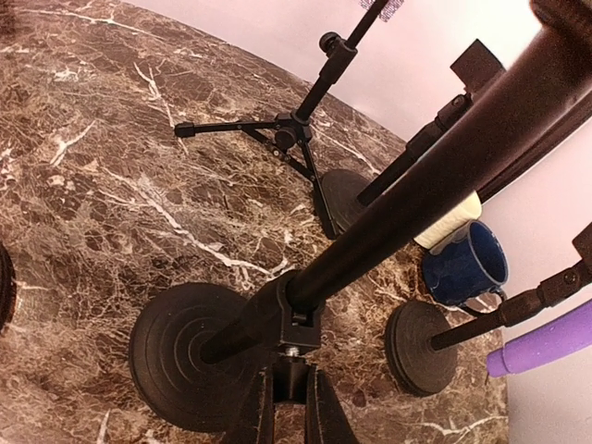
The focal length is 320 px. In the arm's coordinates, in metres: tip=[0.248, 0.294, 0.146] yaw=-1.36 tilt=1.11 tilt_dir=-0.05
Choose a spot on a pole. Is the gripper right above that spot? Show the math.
Pole: pixel (415, 203)
Going straight down, the gripper lands at: (203, 395)
Offset right in the image ≈ -0.006 m (as if seen from straight overhead; perspective puts the point's pixel right of the landing spot)
Offset up in the image ≈ 0.026 m
Image right, in the arm's axes = (cos(yaw), sin(yaw)) = (cos(-1.36), sin(-1.36)) = (0.209, -0.978)
Image up, in the arm's axes = (-sin(yaw), cos(yaw)) = (0.978, 0.209)
Move = offset right × image right + offset up × image up = -0.006 × (0.209, -0.978) + 0.026 × (0.978, 0.209) = (0.024, 0.011) m
Target = tip + move = (0.248, 0.294) + (0.024, 0.011) = (0.272, 0.305) m
Distance to move = √(0.024² + 0.011²) = 0.026 m
Lined up (within 0.02 m)? 0.026 ≥ 0.02, so no
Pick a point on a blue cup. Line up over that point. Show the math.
Blue cup: pixel (467, 268)
Going straight down, the gripper lands at: (203, 395)
Offset right in the image ≈ 0.262 m
Offset up in the image ≈ 0.127 m
Image right, in the arm's axes = (cos(yaw), sin(yaw)) = (cos(-1.36), sin(-1.36)) = (0.209, -0.978)
Image up, in the arm's axes = (-sin(yaw), cos(yaw)) = (0.978, 0.209)
Move = offset right × image right + offset up × image up = 0.262 × (0.209, -0.978) + 0.127 × (0.978, 0.209) = (0.179, -0.230) m
Target = tip + move = (0.248, 0.294) + (0.179, -0.230) = (0.427, 0.064) m
Distance to move = √(0.179² + (-0.230)²) = 0.291 m
Lined up to begin with (within 0.02 m)? 0.291 ≥ 0.02, so no
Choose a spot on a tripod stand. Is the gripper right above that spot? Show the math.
Tripod stand: pixel (287, 134)
Going straight down, the gripper lands at: (203, 395)
Offset right in the image ≈ 0.042 m
Offset up in the image ≈ 0.233 m
Image right, in the arm's axes = (cos(yaw), sin(yaw)) = (cos(-1.36), sin(-1.36)) = (0.209, -0.978)
Image up, in the arm's axes = (-sin(yaw), cos(yaw)) = (0.978, 0.209)
Move = offset right × image right + offset up × image up = 0.042 × (0.209, -0.978) + 0.233 × (0.978, 0.209) = (0.237, 0.008) m
Target = tip + move = (0.248, 0.294) + (0.237, 0.008) = (0.485, 0.302) m
Distance to move = √(0.237² + 0.008²) = 0.237 m
Lined up (within 0.02 m)? 0.237 ≥ 0.02, so no
